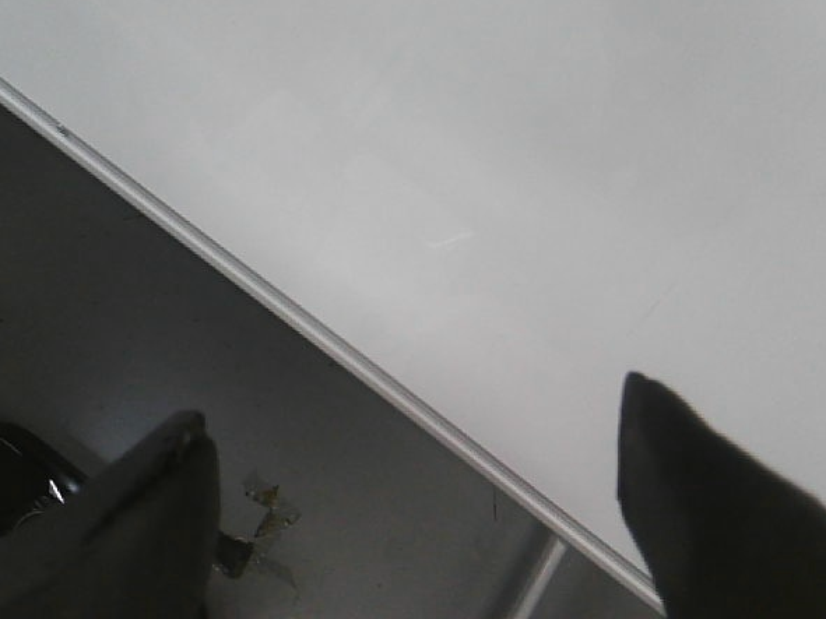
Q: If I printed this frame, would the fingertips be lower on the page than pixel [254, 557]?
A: No.
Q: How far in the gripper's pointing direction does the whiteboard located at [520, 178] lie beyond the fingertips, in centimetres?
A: 24.1 cm.
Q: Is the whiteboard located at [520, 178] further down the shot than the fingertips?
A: No.
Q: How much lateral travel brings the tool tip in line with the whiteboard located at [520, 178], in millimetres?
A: Right by 51 mm.
